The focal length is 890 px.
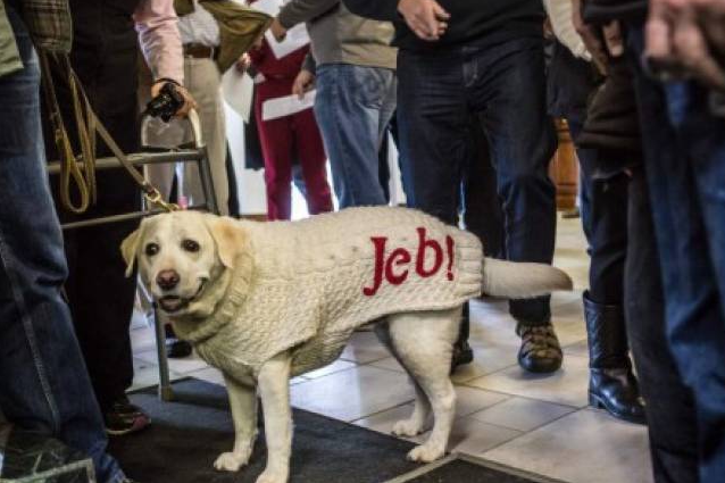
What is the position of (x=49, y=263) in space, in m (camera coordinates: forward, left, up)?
(1.50, 0.53, -0.04)

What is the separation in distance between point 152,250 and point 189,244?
0.10m

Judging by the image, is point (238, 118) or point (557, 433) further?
point (238, 118)

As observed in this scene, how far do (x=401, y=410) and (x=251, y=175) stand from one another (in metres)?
5.48

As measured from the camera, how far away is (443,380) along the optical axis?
2065 millimetres

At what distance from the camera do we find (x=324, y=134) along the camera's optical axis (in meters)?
3.26

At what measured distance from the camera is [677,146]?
84 centimetres

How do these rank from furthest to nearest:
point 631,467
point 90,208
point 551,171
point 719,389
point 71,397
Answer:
point 551,171
point 90,208
point 631,467
point 71,397
point 719,389

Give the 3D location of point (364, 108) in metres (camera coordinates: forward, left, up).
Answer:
(3.26, -0.01, 0.49)

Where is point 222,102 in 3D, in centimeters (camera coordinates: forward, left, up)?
(352, 56, 55)

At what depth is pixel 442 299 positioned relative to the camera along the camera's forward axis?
2.04 m

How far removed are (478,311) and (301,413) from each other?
134cm

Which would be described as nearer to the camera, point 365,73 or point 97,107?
point 97,107

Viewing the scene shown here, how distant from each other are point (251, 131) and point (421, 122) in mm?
2773

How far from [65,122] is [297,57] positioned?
81.1 inches

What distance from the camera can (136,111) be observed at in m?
2.42

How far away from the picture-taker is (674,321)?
0.89 m

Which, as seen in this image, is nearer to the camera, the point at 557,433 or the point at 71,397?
the point at 71,397

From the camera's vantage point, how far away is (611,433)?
2.10 m

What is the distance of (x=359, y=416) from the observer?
2424mm

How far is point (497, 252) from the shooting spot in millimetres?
3424

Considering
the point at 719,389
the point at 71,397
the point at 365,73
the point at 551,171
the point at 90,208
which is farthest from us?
the point at 551,171

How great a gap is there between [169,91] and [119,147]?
8.8 inches
